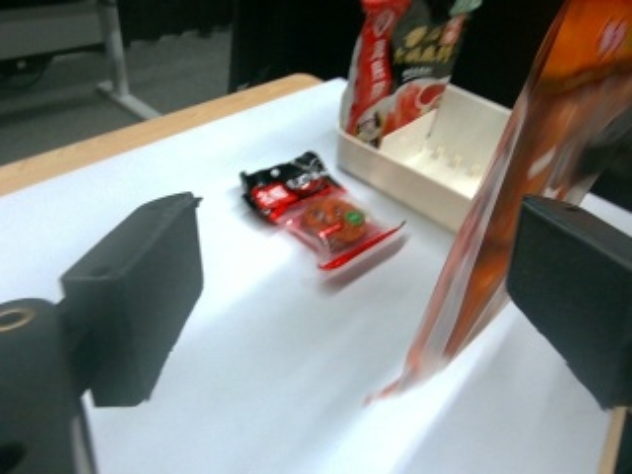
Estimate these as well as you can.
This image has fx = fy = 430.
Compute the depth of pixel (182, 30) in camera coordinates. I need it in inches. Roughly is fine.
roughly 96 inches

Find out if pixel (326, 109) is farther than 40 inches from the camera
True or false?
false

How far is pixel (174, 81) to pixel (182, 30) (inches)? Roughly is fine.
roughly 23 inches

Which is the closer of the two, pixel (447, 346) or pixel (174, 81)?
pixel (447, 346)

Tell me the distance from the viewpoint to pixel (567, 287). I need it in inches. Roughly is fine.
roughly 3 inches

Depth of pixel (210, 255) from the viewer (inches)? Roughly is fine.
roughly 15 inches

